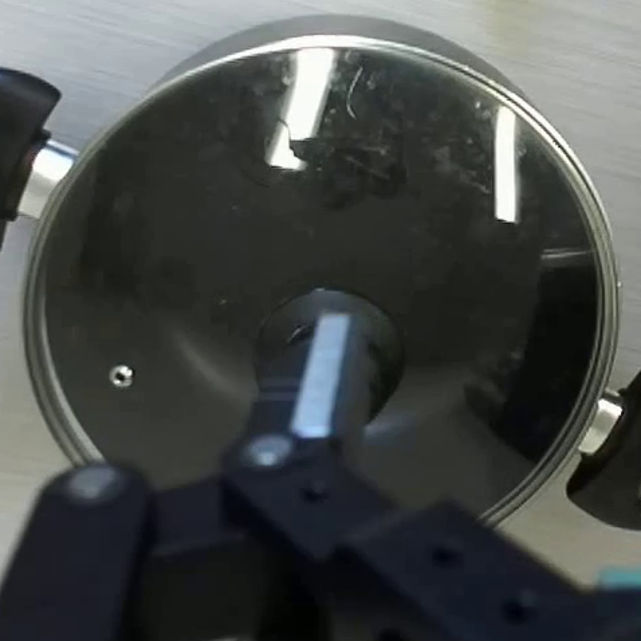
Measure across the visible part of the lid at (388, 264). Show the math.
True size: about 23.8 cm
Edge pixels: (38, 232), (614, 285)
Size in pixels = sqrt((614 - 38)^2 + (285 - 232)^2) = 578 px
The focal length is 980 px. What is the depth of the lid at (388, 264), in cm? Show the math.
Distance = focal length * true size / size in pixels = 980 * 23.8 / 578 = 40.4 cm
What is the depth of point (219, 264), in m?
0.404
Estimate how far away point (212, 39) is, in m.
0.480
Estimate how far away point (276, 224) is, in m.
0.400
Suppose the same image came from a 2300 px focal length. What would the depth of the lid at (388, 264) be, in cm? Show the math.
Distance = focal length * true size / size in pixels = 2300 * 23.8 / 578 = 94.7 cm
